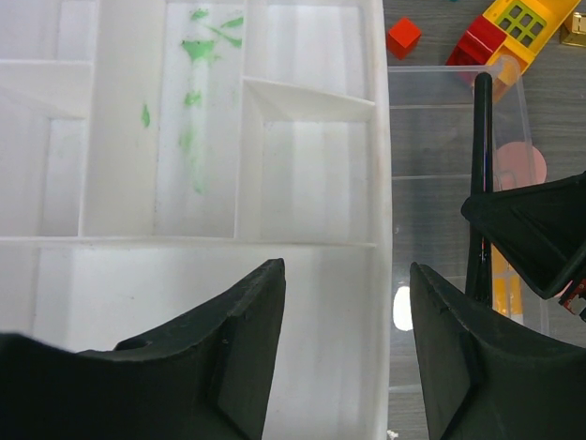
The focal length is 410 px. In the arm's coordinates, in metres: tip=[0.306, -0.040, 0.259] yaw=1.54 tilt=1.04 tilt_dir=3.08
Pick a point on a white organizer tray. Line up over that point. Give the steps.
White organizer tray: pixel (174, 144)
Going straight down, the gripper lands at: (343, 273)
Gap right in the image ≈ -0.082 m
Gap up in the image ≈ 0.063 m
Image right, in the arm's axes = (cos(yaw), sin(yaw)) = (cos(1.54), sin(1.54)) = (0.031, 1.000)
Image up, in the arm's axes = (-sin(yaw), cos(yaw)) = (-1.000, 0.031)
Move = gap right × image right + gap up × image up = -0.082 × (0.031, 1.000) + 0.063 × (-1.000, 0.031) = (-0.066, -0.080) m
Goal = tip + move = (0.306, -0.040) + (-0.066, -0.080) = (0.240, -0.120) m
Distance to move = √((-0.066)² + (-0.080)²) = 0.104 m
Already lined up (within 0.02 m)? 0.104 ≥ 0.02, so no
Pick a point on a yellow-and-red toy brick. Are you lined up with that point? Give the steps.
Yellow-and-red toy brick: pixel (525, 16)
Going straight down, the gripper lands at: (343, 273)
Gap right in the image ≈ 0.197 m
Gap up in the image ≈ 0.276 m
Image right, in the arm's axes = (cos(yaw), sin(yaw)) = (cos(1.54), sin(1.54)) = (0.031, 1.000)
Image up, in the arm's axes = (-sin(yaw), cos(yaw)) = (-1.000, 0.031)
Move = gap right × image right + gap up × image up = 0.197 × (0.031, 1.000) + 0.276 × (-1.000, 0.031) = (-0.270, 0.206) m
Goal = tip + move = (0.306, -0.040) + (-0.270, 0.206) = (0.036, 0.166) m
Distance to move = √((-0.270)² + 0.206²) = 0.340 m
Lined up (within 0.02 m)? 0.340 ≥ 0.02, so no
